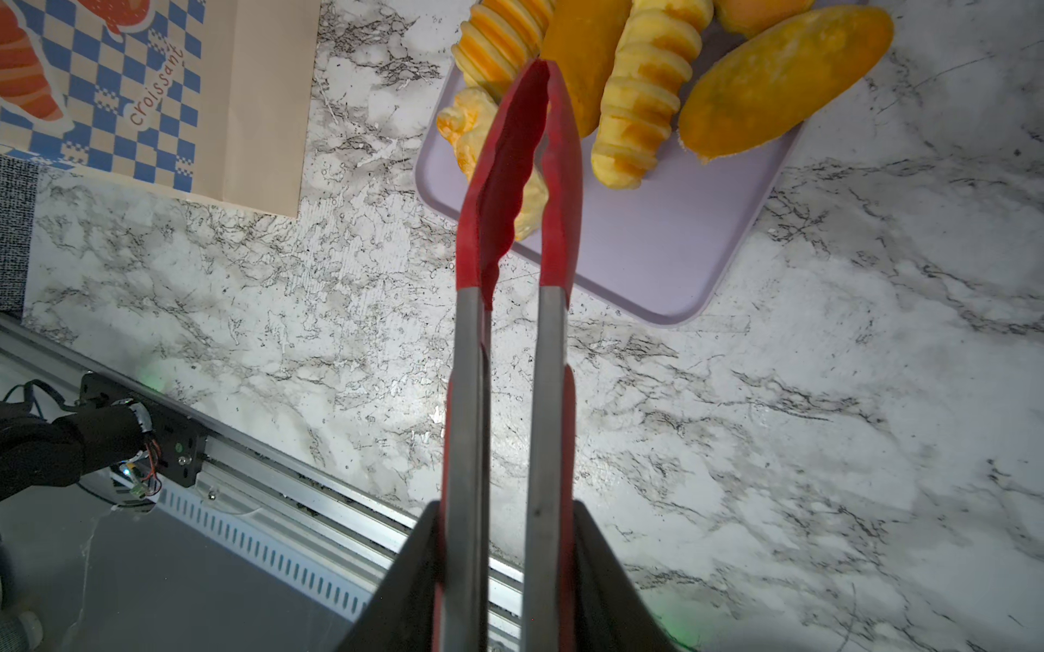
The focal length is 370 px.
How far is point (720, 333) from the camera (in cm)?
28.4
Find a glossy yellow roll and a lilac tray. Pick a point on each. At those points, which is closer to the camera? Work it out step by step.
Glossy yellow roll: at (799, 64), depth ≈ 21.6 cm
Lilac tray: at (661, 236), depth ≈ 28.9 cm
Comparison: 21.6 < 28.9
Closer to the camera: glossy yellow roll
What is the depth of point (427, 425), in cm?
35.1
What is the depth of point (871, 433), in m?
0.261
